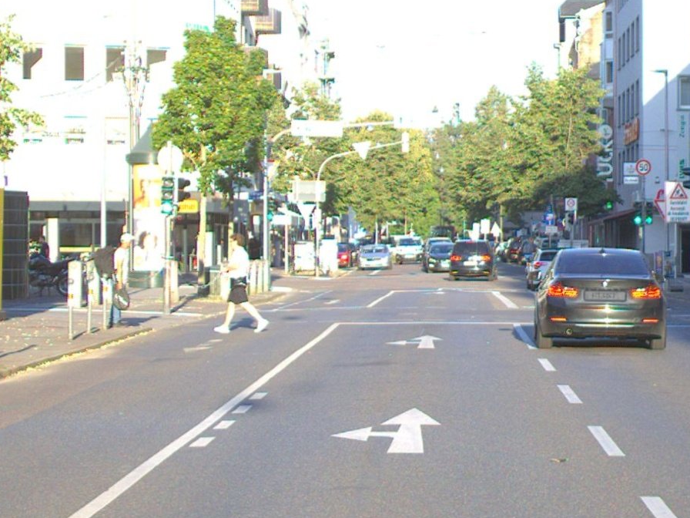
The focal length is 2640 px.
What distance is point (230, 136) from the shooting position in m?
73.1

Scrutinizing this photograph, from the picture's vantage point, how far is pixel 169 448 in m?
19.7

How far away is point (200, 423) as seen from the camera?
2268cm

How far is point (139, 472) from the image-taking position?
17535 mm

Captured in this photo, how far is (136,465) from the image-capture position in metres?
18.4

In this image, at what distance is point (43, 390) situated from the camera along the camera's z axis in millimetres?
28519

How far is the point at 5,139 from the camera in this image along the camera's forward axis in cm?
4974

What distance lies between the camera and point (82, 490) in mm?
16513
